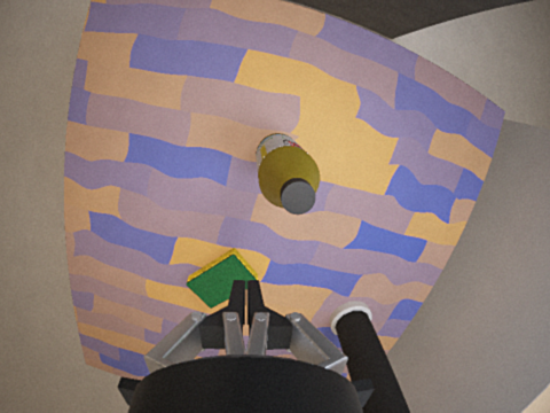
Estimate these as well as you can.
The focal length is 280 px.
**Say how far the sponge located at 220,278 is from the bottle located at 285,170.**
0.27 metres or so.

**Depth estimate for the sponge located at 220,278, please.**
The depth is 0.46 metres.

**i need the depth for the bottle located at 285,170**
I'd estimate 0.26 metres.

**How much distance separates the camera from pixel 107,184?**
Close to 0.41 metres.

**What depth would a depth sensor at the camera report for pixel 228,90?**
Looks like 0.38 metres.

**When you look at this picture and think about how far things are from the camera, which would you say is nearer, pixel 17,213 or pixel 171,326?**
Pixel 171,326 is the nearer one.

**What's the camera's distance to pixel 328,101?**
Maybe 0.40 metres.

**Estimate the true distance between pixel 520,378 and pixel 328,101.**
Best guess: 0.61 metres.

